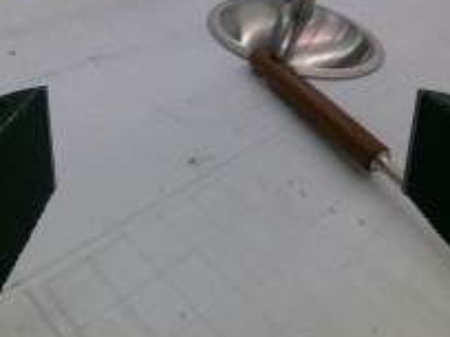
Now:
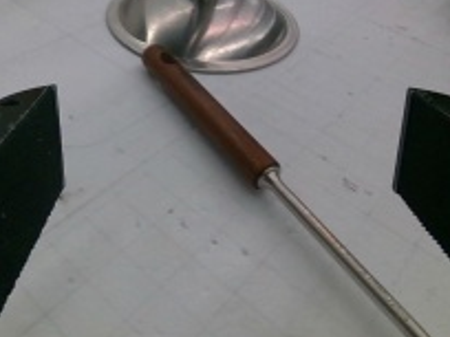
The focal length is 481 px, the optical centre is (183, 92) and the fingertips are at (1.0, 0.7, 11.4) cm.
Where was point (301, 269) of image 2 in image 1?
[414, 240]
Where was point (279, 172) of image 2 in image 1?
[389, 156]
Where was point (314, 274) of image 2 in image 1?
[427, 245]
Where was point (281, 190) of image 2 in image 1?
[393, 171]
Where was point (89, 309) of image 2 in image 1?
[231, 249]
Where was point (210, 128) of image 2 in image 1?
[319, 119]
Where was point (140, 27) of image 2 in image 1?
[237, 35]
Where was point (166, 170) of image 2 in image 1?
[281, 150]
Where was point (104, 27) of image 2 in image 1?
[207, 31]
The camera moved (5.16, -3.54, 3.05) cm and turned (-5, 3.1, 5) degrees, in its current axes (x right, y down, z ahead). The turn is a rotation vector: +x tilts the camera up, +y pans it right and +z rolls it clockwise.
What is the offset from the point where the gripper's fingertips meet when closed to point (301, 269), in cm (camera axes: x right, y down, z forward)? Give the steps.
Match in image 1: (414, 240)
Lens distortion: small
Without the rotation = (414, 240) rotated by (5, -3.1, -5) degrees = (388, 174)
Disparity in y = 174 - 269 = -95 px
Pixels from centre = 174 - 92 = 82 px
Depth = (focal length · move down - pixels from centre · move ahead) / disparity = (481 · (-3.54) - 82 · 3.05) / (-95) = (-1702.74 - 250.1) / (-95) = -1952.84 / (-95) = 20.6 cm
Right of the camera = (x - centre x) · depth / focal length = (301 - 183) · 20.6 / 481 = 5.1 cm
Down from the camera = (y - centre y) · depth / focal length = (269 - 92) · 20.6 / 481 = 7.6 cm
Offset = (right, down, depth) - fingertips = (5.1, 7.6, 20.6) - (1.0, 0.7, 11.4) = (4.1, 6.9, 9.2) cm
Is that point where the fingertips would close? no
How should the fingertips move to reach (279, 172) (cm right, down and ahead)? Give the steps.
Match in image 1: (389, 156)
Lens distortion: small
Without the rotation = (389, 156) rotated by (5, -3.1, -5) degrees = (361, 96)
Disparity in x = 361 - 279 = 82 px
Pixels from centre = 361 - 183 = 178 px
Depth = (focal length · move right - pixels from centre · move ahead) / disparity = (481 · 5.16 - 178 · 3.05) / 82 = (2481.96 - 542.9) / 82 = 1939.06 / 82 = 23.6 cm
Right of the camera = (x - centre x) · depth / focal length = (279 - 183) · 23.6 / 481 = 4.7 cm
Down from the camera = (y - centre y) · depth / focal length = (172 - 92) · 23.6 / 481 = 3.9 cm
Offset = (right, down, depth) - fingertips = (4.7, 3.9, 23.6) - (1.0, 0.7, 11.4) = (3.7, 3.2, 12.2) cm
Is that point where the fingertips would close? no
